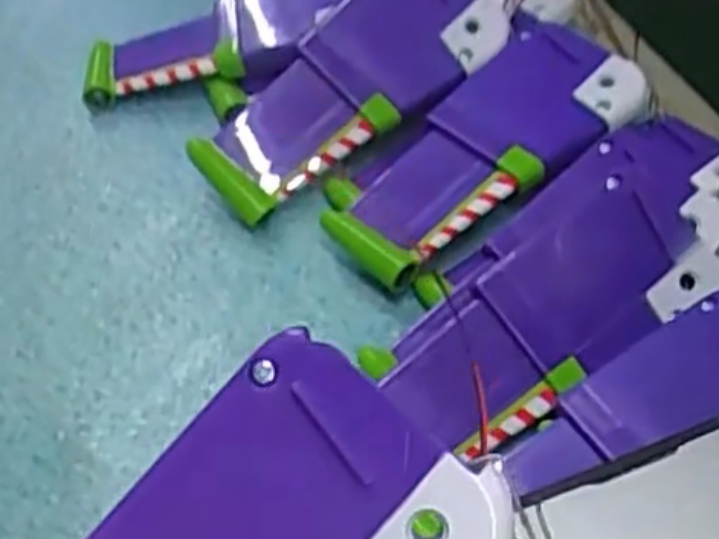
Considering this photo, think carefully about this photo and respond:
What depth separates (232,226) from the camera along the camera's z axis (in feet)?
1.180

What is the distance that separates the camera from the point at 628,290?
292 millimetres

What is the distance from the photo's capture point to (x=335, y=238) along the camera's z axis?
339 millimetres

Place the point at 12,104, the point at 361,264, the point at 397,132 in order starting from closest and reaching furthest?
the point at 361,264 → the point at 397,132 → the point at 12,104

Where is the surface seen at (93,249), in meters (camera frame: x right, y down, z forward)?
(-0.091, -0.007, 0.358)

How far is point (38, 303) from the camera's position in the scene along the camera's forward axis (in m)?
0.346

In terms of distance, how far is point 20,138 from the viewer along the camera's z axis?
0.402 meters

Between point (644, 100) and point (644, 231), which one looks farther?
point (644, 100)

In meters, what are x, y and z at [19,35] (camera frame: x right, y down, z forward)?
(-0.142, -0.098, 0.441)

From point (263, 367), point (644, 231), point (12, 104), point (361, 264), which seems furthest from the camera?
point (12, 104)

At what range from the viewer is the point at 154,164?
38.2cm

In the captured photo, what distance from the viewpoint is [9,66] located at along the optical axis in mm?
426

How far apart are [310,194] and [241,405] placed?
20.6 centimetres

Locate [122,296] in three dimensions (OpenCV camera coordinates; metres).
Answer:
(-0.078, 0.009, 0.344)

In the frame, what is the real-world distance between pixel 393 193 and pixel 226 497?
198 millimetres

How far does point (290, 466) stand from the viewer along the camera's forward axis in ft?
0.527

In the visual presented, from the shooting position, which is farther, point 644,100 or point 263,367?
point 644,100

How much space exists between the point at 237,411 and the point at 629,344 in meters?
0.158

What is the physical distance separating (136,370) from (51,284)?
0.051m

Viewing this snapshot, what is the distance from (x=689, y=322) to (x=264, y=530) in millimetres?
166

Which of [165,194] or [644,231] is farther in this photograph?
[165,194]

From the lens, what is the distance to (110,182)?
380mm

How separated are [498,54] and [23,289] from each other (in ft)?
0.610
